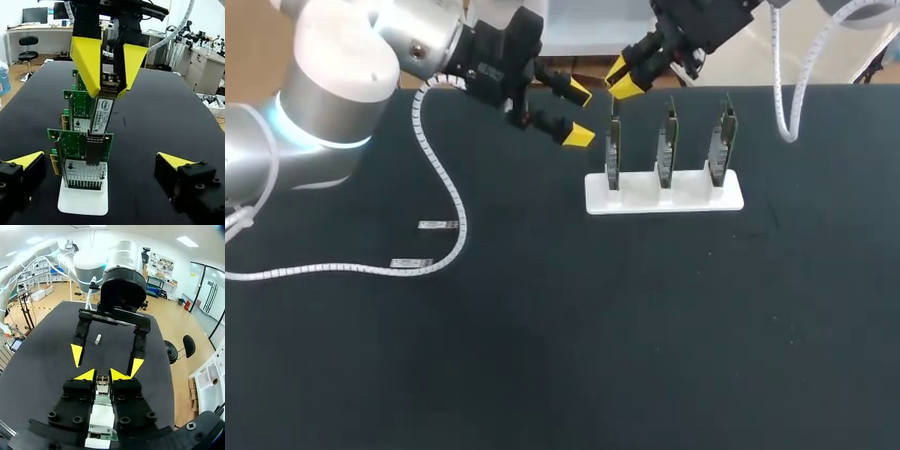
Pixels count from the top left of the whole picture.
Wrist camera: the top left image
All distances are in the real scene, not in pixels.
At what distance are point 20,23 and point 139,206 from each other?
3.440m

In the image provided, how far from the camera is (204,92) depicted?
72.23 inches

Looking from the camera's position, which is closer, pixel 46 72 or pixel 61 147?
pixel 61 147

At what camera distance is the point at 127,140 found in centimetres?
34.6

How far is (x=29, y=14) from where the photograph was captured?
7.406ft

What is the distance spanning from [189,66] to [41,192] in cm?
226.8

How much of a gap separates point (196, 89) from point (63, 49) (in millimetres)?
2494

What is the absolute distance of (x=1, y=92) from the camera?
1597 mm

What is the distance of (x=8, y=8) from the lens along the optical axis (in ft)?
5.831

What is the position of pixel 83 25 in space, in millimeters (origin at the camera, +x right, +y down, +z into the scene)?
(-22, -67, 102)

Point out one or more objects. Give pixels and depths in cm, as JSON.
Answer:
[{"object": "slim silver optical module", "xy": [102, 111], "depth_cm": 11.8}]

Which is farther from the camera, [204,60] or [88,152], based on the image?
[204,60]

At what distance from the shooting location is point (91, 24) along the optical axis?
104 mm

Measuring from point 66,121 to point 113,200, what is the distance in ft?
0.510

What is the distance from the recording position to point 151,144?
1.129ft

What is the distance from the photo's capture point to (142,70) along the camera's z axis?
71.4 centimetres

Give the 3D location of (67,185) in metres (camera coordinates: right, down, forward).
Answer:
(-0.062, 0.107, 0.196)

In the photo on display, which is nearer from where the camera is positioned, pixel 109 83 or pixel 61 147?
pixel 109 83
